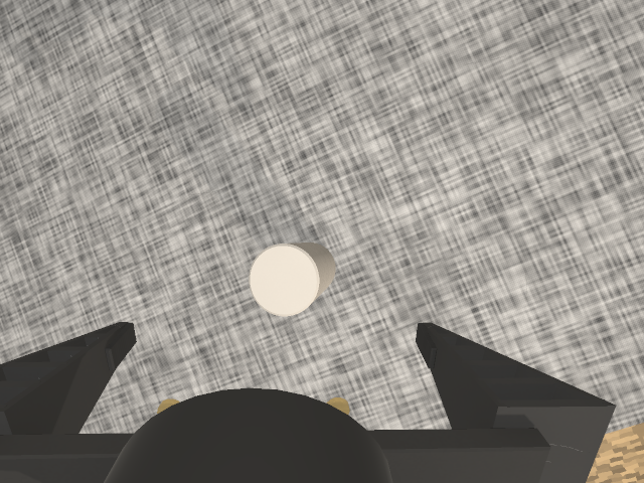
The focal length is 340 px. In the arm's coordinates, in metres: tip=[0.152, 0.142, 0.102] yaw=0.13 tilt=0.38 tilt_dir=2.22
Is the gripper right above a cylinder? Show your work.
Cylinder: at (291, 277)
Spot straight below the gripper: (317, 294)
Gap right in the picture: about -0.001 m
Gap up in the picture: about 0.018 m
Picture right, in the arm's axes = (cos(yaw), sin(yaw)) = (cos(0.13), sin(0.13)) = (0.992, 0.130)
Picture up, in the arm's axes = (-sin(yaw), cos(yaw)) = (-0.130, 0.992)
Move = gap right * picture right + gap up * picture up = -0.001 * (0.992, 0.130) + 0.018 * (-0.130, 0.992) = (-0.003, 0.018) m
Target = tip + move = (0.152, 0.142) + (-0.003, 0.018) = (0.149, 0.160) m
Length of the move = sqrt((-0.003)^2 + 0.018^2) = 0.018 m
Lined up (within 0.02 m)? 0.018 < 0.02, so yes
